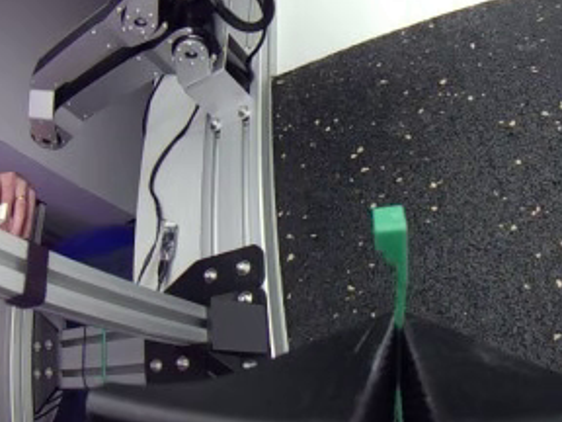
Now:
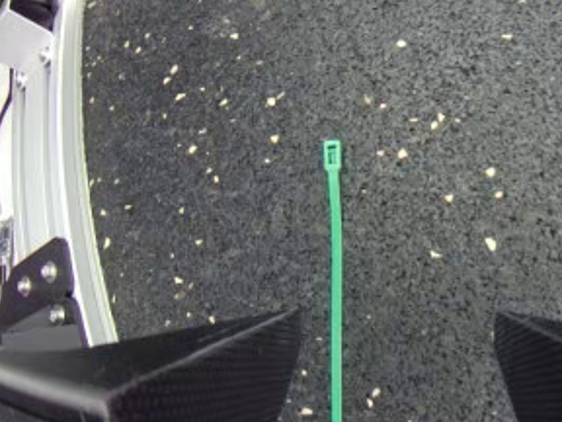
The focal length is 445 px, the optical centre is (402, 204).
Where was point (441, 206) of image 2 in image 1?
[533, 259]
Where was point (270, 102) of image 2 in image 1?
[432, 185]
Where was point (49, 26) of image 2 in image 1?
[247, 90]
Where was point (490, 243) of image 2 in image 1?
[559, 283]
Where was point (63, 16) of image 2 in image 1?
[258, 85]
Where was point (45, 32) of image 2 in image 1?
[245, 94]
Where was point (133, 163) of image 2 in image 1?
[322, 207]
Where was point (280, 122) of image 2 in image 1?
[438, 198]
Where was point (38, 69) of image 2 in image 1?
[235, 120]
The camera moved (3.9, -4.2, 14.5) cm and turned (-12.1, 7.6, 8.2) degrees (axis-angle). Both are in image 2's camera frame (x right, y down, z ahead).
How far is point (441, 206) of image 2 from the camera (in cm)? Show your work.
In image 1: (533, 259)
Lens distortion: small
Without the rotation = (533, 259) rotated by (12.1, -7.6, -8.2) degrees = (471, 150)
Disparity in y = 150 − 206 = -56 px
Pixels from centre = 150 − 204 = -54 px
Depth = (focal length × move down − pixels from centre × move ahead) / disparity = (445 × (-4.2) − (-54) × 14.5) / (-56) = (-1869 − (-783)) / (-56) = -1086 / (-56) = 19.4 cm
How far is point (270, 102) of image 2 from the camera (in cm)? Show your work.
In image 1: (432, 185)
Lens distortion: too large to triangulate
Depth ≈ 23.1 cm
